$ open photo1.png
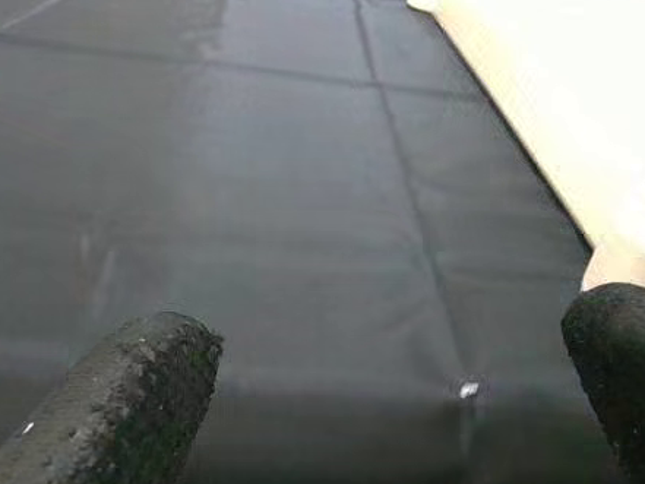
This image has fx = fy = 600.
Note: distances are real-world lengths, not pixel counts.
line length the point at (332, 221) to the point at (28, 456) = 23 cm
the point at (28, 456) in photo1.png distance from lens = 6 cm
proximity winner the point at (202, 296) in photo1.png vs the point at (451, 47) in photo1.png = The point at (202, 296) in photo1.png
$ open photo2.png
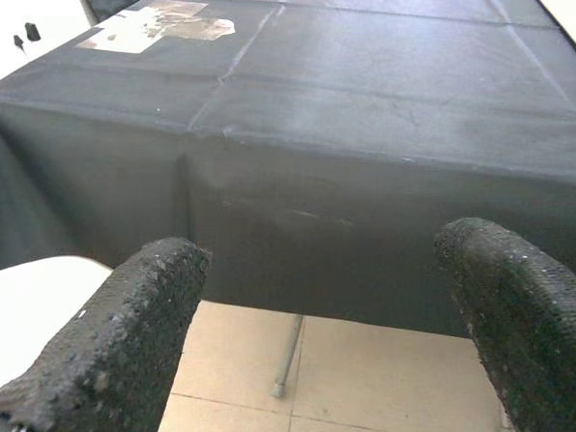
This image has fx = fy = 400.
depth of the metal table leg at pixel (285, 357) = 93 cm
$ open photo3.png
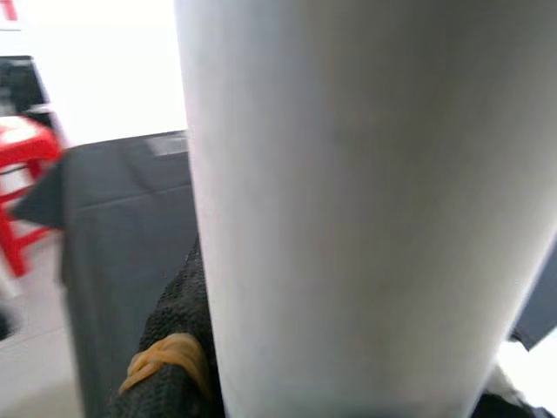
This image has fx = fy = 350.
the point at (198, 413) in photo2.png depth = 85 cm
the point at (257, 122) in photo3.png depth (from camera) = 4 cm
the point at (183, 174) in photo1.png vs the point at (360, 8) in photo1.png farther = The point at (360, 8) in photo1.png
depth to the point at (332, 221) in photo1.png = 28 cm
